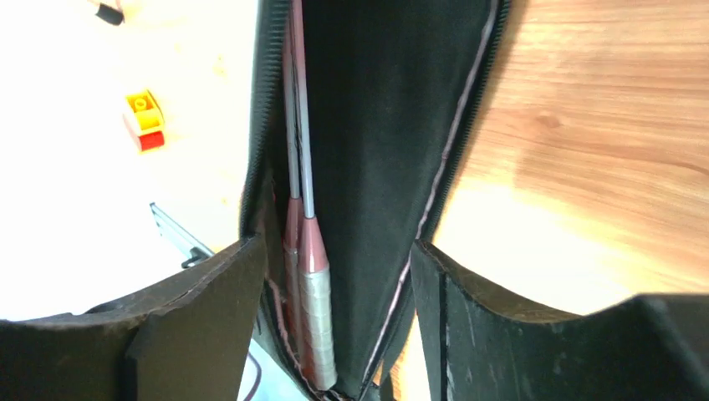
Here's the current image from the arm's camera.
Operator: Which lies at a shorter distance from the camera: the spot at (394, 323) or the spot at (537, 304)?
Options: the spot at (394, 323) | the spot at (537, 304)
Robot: the spot at (537, 304)
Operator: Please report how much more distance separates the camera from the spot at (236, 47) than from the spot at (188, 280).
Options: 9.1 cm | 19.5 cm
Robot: 19.5 cm
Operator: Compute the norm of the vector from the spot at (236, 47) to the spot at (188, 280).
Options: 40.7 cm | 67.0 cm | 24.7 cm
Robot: 24.7 cm
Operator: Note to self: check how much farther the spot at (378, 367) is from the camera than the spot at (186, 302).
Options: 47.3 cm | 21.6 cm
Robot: 21.6 cm
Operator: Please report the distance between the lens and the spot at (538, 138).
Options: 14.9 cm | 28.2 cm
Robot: 14.9 cm
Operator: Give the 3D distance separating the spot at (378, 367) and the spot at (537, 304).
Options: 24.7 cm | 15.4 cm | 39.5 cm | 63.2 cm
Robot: 24.7 cm
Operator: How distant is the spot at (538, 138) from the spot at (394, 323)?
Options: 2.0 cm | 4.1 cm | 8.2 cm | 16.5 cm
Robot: 16.5 cm
